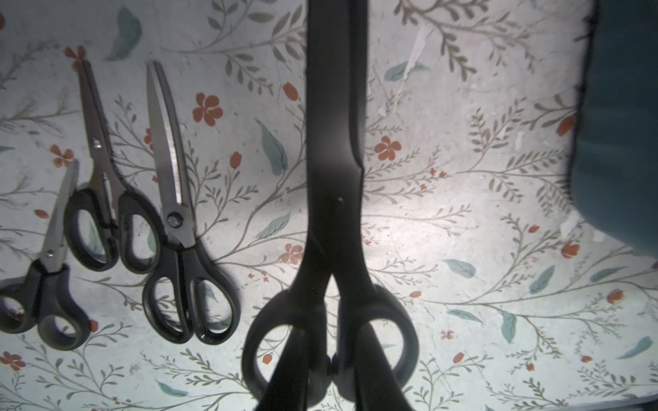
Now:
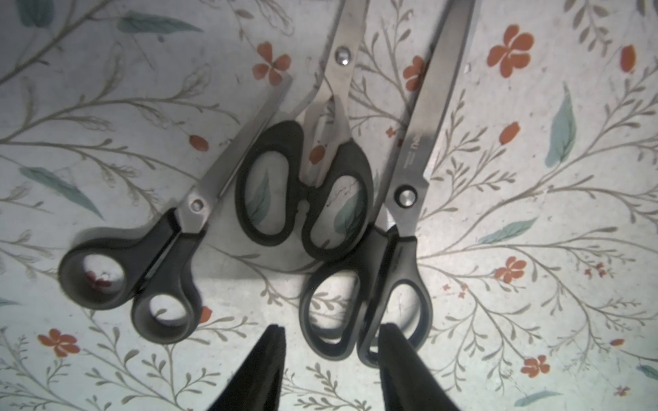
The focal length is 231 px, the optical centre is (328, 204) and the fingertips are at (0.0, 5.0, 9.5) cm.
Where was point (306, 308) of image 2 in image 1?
[152, 309]
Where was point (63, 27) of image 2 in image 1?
out of view
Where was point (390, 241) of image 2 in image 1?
[177, 252]
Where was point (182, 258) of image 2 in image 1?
[53, 289]
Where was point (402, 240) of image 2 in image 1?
[184, 250]
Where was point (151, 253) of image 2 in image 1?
[33, 290]
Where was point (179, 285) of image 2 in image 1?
[60, 308]
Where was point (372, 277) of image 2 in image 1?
[176, 280]
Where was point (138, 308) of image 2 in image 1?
[41, 328]
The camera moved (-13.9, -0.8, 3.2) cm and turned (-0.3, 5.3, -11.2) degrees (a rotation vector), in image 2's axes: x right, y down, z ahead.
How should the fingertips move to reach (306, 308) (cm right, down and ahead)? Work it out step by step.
In image 1: (152, 309)
Lens distortion: small
Corrected for the turn = (152, 309) rotated by (0.3, -5.3, 11.2) degrees = (97, 275)
Disparity in x = 97 − 306 = -209 px
Pixels from centre = 97 − 328 = -231 px
Depth = (focal length × move right − pixels from centre × move ahead) / disparity = (231 × (-13.9) − (-231) × 3.2) / (-209) = (-3210.9 − (-739.2)) / (-209) = -2471.7 / (-209) = 11.8 cm
Right of the camera ≈ -1.2 cm
Down from the camera ≈ 5.0 cm
From the fingertips = (right, down, depth) − fingertips = (-1.2, 5.0, 11.8) − (0.0, 5.0, 9.5) = (-1.2, 0.0, 2.3) cm
Between the fingers? no
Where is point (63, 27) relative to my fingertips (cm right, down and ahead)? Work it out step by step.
In image 1: out of view, so can't triangulate
Depth ≈ 8.3 cm
Right of the camera ≈ -9.5 cm
Down from the camera ≈ -6.0 cm
From the fingertips = (right, down, depth) − fingertips = (-9.5, -6.0, 8.3) − (0.0, 5.0, 9.5) = (-9.5, -11.0, -1.2) cm
Between the fingers? no
